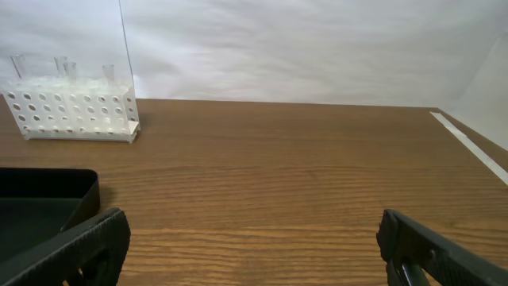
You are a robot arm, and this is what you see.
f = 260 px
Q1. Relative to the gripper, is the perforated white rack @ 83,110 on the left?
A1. yes

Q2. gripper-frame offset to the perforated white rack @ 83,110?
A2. 28.4 centimeters to the left, 7.6 centimeters down, 32.3 centimeters forward

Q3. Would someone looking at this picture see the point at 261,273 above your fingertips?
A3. no

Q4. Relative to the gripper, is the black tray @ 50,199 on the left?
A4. yes

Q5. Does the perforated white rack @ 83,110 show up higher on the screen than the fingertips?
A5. yes

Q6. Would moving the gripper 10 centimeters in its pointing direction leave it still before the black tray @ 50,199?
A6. yes

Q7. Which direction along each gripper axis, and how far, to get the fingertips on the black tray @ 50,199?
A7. 26.3 centimeters to the left, 14.4 centimeters down, 18.0 centimeters forward

